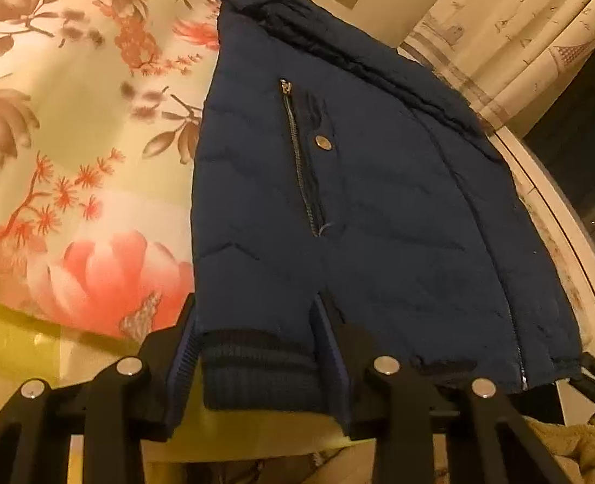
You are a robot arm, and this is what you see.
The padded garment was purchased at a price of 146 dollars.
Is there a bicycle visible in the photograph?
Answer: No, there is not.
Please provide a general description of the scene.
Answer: A dark blue padded garment with a zipped pocket and a ribbed cuff lies across the view, next to fabric printed with pink and red flowers. Black gripper fingers are positioned along the lower edge of the image. Pale patterned fabric and a dark area are visible at the upper right.
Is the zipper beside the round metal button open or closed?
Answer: It appears closed.
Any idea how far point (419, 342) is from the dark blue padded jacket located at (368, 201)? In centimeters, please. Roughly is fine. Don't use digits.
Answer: Nine centimetres
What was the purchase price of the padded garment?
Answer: 146 dollars.
